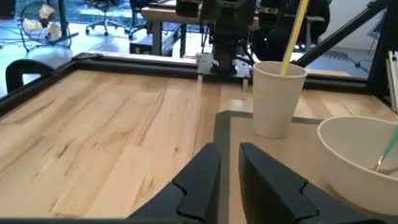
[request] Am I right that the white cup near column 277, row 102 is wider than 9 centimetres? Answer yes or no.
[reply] no
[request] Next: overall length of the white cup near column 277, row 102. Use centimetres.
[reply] 12.9 centimetres
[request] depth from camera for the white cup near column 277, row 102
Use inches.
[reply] 19.2 inches
